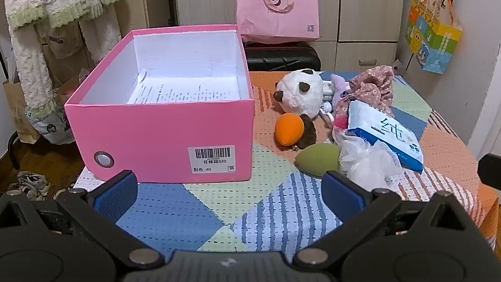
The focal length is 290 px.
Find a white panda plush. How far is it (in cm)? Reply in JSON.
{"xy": [299, 93], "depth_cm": 40.6}
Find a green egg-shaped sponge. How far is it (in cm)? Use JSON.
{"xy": [318, 159], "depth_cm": 31.7}
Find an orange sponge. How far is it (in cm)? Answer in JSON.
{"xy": [288, 127], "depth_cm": 36.6}
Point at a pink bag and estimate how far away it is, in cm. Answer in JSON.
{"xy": [277, 9], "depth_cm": 101.9}
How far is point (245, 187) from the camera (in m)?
0.320
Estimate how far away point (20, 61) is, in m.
0.780
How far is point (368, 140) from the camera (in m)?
0.316
